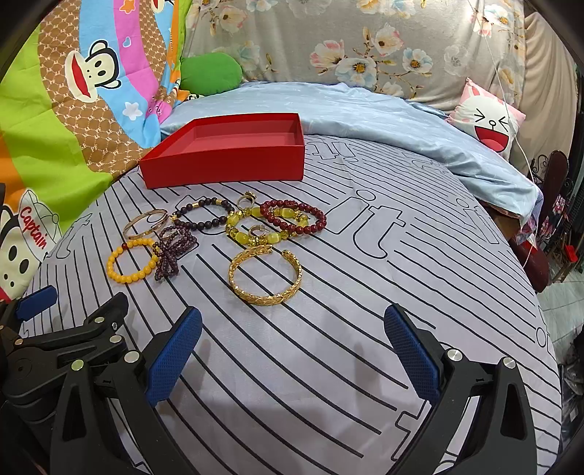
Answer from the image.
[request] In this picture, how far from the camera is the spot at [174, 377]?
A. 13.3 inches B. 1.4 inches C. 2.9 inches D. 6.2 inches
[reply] C.
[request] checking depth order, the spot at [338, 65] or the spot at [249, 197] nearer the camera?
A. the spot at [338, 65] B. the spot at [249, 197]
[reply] B.
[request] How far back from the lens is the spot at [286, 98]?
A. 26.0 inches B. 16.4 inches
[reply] A.
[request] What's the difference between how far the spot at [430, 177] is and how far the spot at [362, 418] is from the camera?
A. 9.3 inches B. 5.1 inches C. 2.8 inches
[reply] A.
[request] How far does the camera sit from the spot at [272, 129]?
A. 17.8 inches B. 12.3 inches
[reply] A.
